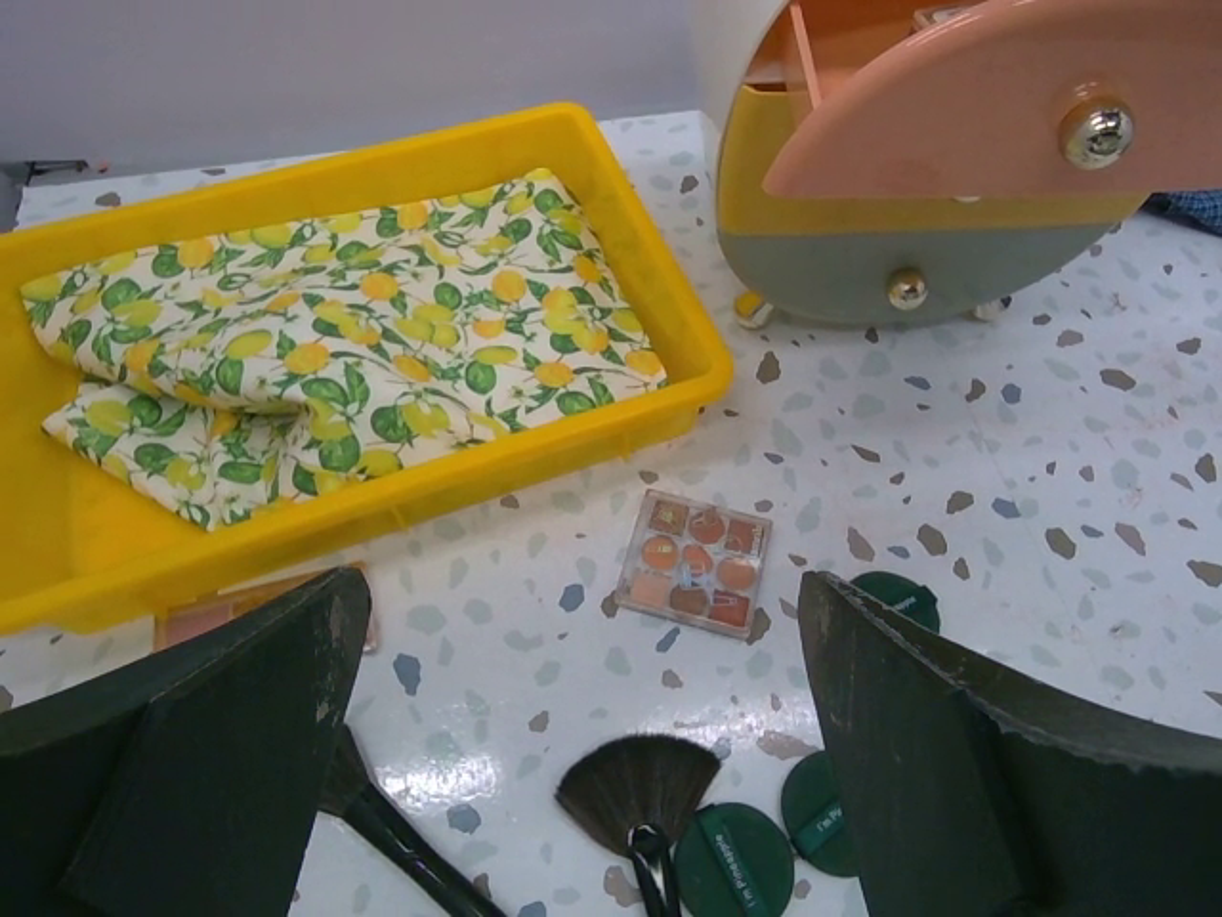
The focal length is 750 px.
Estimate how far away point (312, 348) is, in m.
0.377
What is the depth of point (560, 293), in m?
0.451
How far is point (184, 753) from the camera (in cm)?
8.5
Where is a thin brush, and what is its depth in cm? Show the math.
Position in the image: (634, 791)
Edges: (556, 797), (682, 831)
Span in pixels = √((682 - 556)² + (831 - 797)²) = 131 px
True span ≈ 5.7 cm
Distance = focal length · true span / span in pixels = 750 · 5.7 / 131 = 32.6 cm
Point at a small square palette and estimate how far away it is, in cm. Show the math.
Position in the image: (694, 564)
Edges: (630, 546), (759, 581)
Span in pixels = √((759 - 630)² + (581 - 546)²) = 134 px
True span ≈ 6.9 cm
Distance = focal length · true span / span in pixels = 750 · 6.9 / 134 = 38.6 cm
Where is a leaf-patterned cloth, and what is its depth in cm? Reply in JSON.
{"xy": [287, 362], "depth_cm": 37.0}
